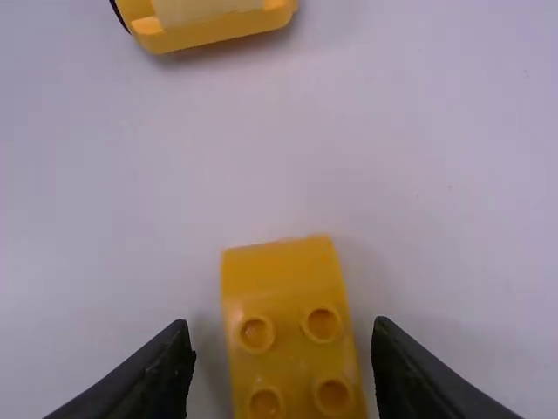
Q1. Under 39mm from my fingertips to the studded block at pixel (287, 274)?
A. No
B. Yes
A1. B. Yes

